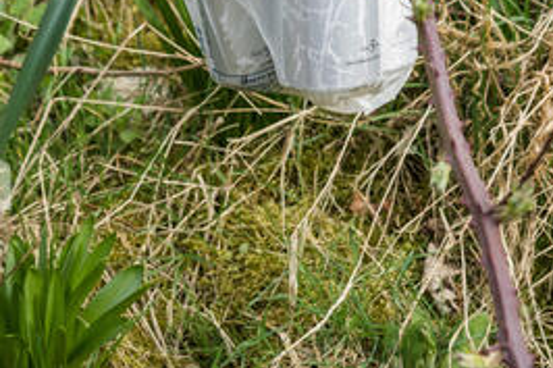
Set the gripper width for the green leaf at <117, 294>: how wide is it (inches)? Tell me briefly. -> 0.6 in or so.
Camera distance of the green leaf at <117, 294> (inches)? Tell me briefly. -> Approximately 30.9 in.
